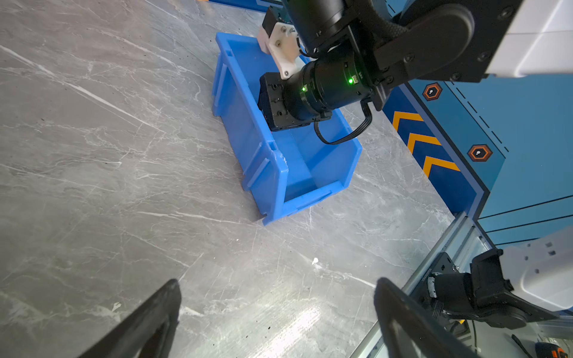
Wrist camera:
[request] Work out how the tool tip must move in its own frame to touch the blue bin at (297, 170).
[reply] right 36 mm / down 72 mm / forward 276 mm
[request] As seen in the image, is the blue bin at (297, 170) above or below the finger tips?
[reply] above
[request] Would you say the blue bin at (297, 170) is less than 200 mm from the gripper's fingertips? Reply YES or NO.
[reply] NO
